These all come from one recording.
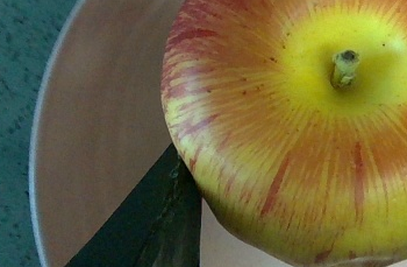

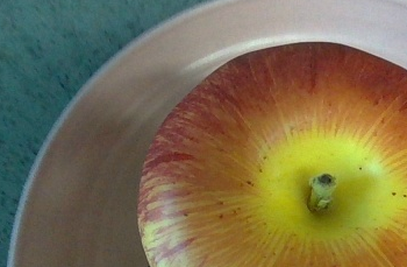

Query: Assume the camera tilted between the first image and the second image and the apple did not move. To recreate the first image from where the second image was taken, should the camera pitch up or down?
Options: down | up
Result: down
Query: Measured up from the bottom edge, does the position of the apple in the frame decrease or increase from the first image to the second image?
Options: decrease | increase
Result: decrease
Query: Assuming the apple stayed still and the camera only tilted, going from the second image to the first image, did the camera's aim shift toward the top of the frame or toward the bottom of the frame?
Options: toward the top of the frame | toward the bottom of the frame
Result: toward the bottom of the frame
